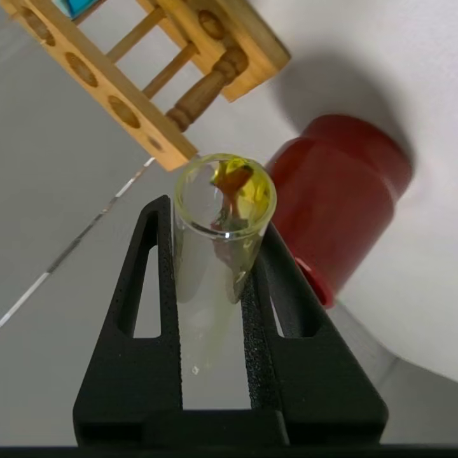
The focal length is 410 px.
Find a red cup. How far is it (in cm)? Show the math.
Pixel: (341, 170)
Endpoints: (269, 162), (378, 237)
Apparent size = sqrt((378 - 269)^2 + (237 - 162)^2) = 132 px
Actual size: about 7.3 cm
Distance from the camera = focal length * actual size / apparent size = 410 * 7.3 / 132 = 22.7 cm
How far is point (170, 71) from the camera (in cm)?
25.6
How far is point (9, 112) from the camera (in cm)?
39.8
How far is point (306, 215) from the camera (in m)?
0.209
